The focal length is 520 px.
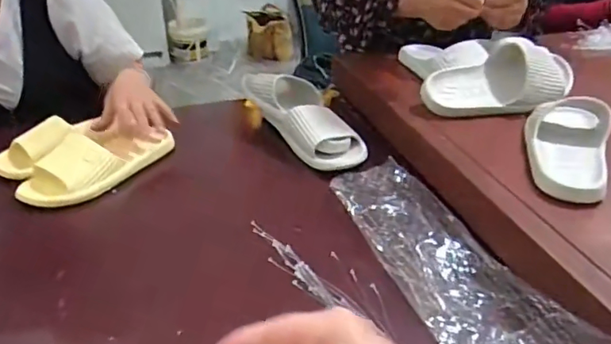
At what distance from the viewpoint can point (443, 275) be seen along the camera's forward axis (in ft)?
2.02

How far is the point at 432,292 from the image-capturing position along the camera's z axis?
1.968 feet

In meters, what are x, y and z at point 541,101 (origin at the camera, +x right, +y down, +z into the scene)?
(0.360, -0.107, 0.791)

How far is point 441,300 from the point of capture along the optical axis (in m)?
0.59

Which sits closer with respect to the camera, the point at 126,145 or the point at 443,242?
the point at 443,242

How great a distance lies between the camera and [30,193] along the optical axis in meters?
0.75

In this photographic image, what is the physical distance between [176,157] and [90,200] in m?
0.16

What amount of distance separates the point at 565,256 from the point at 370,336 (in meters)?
0.37

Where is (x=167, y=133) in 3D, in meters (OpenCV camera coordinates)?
(-0.235, -0.066, 0.884)

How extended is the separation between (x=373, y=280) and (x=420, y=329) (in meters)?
0.09

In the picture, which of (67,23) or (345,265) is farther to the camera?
(67,23)

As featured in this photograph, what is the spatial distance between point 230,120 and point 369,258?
1.328 feet

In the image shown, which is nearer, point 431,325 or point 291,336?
point 291,336

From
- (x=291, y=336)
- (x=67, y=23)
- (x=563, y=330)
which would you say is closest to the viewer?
(x=291, y=336)

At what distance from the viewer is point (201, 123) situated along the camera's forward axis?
92.8 centimetres

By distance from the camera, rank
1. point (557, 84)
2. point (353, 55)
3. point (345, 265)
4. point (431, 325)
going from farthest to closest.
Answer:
1. point (353, 55)
2. point (557, 84)
3. point (345, 265)
4. point (431, 325)

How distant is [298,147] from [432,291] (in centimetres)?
35.4

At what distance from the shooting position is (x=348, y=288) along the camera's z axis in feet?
2.01

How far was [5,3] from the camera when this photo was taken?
97.0cm

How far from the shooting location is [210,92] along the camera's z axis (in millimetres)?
2640

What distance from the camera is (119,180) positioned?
2.647ft

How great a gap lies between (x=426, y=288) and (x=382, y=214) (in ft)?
0.44

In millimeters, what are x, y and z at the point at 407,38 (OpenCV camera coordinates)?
(224, -294, 1139)
